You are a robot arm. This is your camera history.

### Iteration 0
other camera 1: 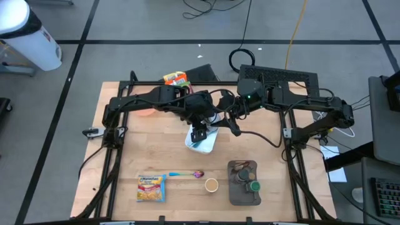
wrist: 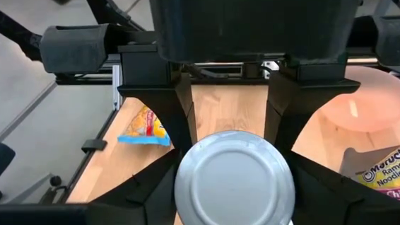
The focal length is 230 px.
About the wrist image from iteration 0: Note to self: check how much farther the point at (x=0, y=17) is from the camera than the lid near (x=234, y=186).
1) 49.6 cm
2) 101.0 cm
1

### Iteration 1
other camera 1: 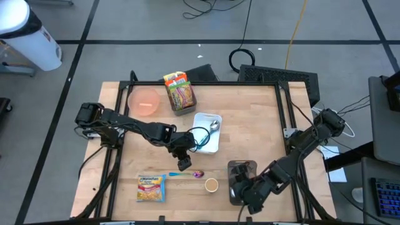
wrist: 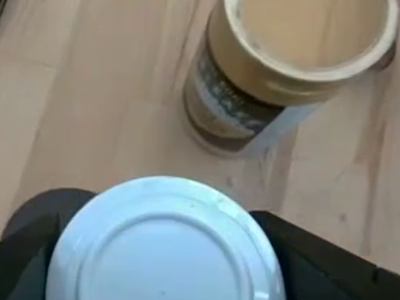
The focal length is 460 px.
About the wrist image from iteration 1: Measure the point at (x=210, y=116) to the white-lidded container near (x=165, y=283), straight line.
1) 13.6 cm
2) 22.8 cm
1
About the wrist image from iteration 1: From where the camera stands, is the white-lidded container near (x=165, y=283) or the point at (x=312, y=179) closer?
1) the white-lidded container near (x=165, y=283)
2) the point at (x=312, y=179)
1
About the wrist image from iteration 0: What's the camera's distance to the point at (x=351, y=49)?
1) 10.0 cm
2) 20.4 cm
1
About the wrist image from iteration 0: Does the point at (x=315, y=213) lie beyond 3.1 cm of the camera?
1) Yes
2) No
1
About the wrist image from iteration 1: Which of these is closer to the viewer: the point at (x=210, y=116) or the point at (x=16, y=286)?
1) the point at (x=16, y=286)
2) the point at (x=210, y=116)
1
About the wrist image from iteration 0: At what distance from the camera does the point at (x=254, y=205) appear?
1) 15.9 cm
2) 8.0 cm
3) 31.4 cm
2
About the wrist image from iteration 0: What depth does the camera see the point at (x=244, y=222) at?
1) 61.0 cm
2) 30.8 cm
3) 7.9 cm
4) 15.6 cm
3
